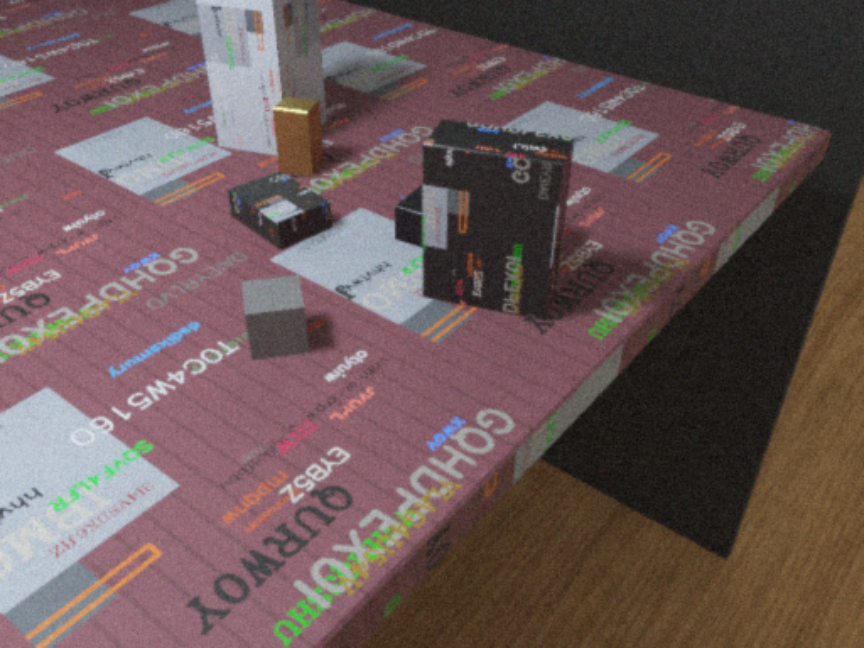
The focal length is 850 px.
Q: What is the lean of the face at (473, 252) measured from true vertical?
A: 0°.
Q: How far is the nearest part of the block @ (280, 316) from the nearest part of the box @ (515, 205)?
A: 0.08 meters.
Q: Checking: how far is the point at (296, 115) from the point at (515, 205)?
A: 0.24 meters.
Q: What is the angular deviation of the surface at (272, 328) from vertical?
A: 0°.
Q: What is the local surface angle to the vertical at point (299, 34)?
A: 0°.
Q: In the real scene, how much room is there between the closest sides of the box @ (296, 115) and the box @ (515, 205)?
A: 0.16 meters.
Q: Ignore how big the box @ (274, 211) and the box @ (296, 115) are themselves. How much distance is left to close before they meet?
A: 0.04 meters.
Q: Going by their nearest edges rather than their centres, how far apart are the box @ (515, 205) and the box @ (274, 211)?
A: 0.09 meters.
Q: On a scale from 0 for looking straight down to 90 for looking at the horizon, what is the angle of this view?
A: 53°.
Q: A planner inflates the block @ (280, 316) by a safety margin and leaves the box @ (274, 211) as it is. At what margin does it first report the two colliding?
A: 0.08 meters.
